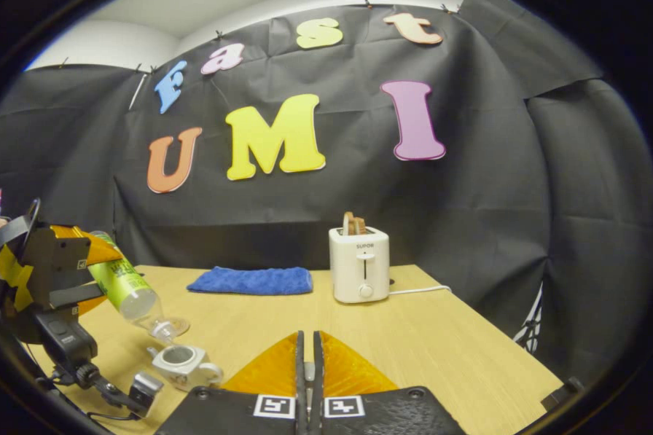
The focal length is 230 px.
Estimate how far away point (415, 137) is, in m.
0.578
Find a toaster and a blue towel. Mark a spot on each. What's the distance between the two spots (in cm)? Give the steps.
Toaster: at (359, 253), depth ≈ 46.8 cm
Blue towel: at (266, 282), depth ≈ 62.2 cm
Gap in the image plane ≈ 25.0 cm
Depth gap = 62.2 - 46.8 = 15.4 cm
Distance = sqrt(gap in the image plane^2 + depth gap^2) = sqrt(25.0^2 + 15.4^2) = 29.4 cm
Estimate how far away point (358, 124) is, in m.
0.645
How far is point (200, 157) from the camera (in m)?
0.807
